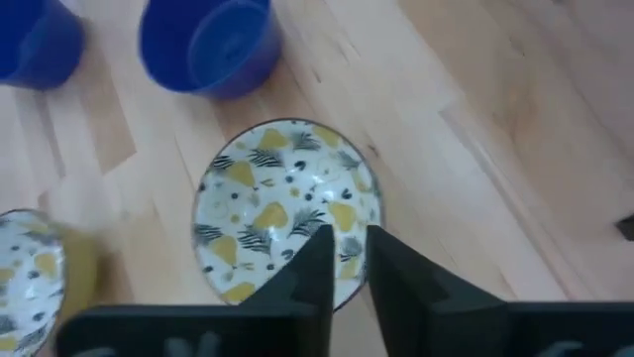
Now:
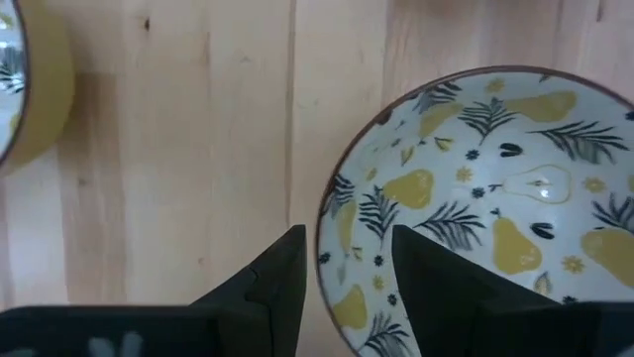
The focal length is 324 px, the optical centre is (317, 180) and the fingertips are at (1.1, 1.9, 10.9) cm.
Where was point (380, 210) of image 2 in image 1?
[259, 237]
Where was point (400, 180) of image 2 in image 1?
[262, 215]
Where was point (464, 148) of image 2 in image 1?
[281, 178]
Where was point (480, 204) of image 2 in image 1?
[314, 202]
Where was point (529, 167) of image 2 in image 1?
[315, 167]
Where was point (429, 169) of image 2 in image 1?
[274, 200]
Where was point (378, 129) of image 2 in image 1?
[205, 194]
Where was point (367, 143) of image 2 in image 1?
[204, 204]
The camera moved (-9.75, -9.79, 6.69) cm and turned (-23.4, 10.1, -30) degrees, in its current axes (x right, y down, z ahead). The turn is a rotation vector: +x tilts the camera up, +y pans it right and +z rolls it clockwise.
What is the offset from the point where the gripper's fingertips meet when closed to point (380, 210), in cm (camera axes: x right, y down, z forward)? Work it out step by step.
Same point in image 1: (259, 237)
Lens distortion: small
Without the rotation = (259, 237) rotated by (23.4, -10.1, 30) degrees = (210, 52)
Parallax in x = 210 − 380 = -170 px
Pixels from centre = 210 − 317 = -107 px
Depth = (focal length × move right − pixels from centre × move ahead) ÷ parallax = (324 × (-9.75) − (-107) × 6.69) ÷ (-170) = (-3159 − (-715.83)) ÷ (-170) = -2443.17 ÷ (-170) = 14.4 cm
Right of the camera = (x − centre x) × depth ÷ focal length = (380 − 317) × 14.4 ÷ 324 = 2.8 cm
Down from the camera = (y − centre y) × depth ÷ focal length = (210 − 180) × 14.4 ÷ 324 = 1.3 cm
Offset = (right, down, depth) − fingertips = (2.8, 1.3, 14.4) − (1.1, 1.9, 10.9) = (1.7, -0.6, 3.5) cm
Between the fingers? no
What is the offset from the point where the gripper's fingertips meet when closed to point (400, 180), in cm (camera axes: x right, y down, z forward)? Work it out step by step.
Same point in image 1: (262, 215)
Lens distortion: small
Without the rotation = (262, 215) rotated by (23.4, -10.1, 30) degrees = (223, 31)
Parallax in x = 223 − 400 = -177 px
Pixels from centre = 223 − 317 = -94 px
Depth = (focal length × move right − pixels from centre × move ahead) ÷ parallax = (324 × (-9.75) − (-94) × 6.69) ÷ (-177) = (-3159 − (-628.86)) ÷ (-177) = -2530.14 ÷ (-177) = 14.3 cm
Right of the camera = (x − centre x) × depth ÷ focal length = (400 − 317) × 14.3 ÷ 324 = 3.7 cm
Down from the camera = (y − centre y) × depth ÷ focal length = (180 − 180) × 14.3 ÷ 324 = 0.0 cm
Offset = (right, down, depth) − fingertips = (3.7, 0.0, 14.3) − (1.1, 1.9, 10.9) = (2.6, -1.9, 3.4) cm
Between the fingers? no
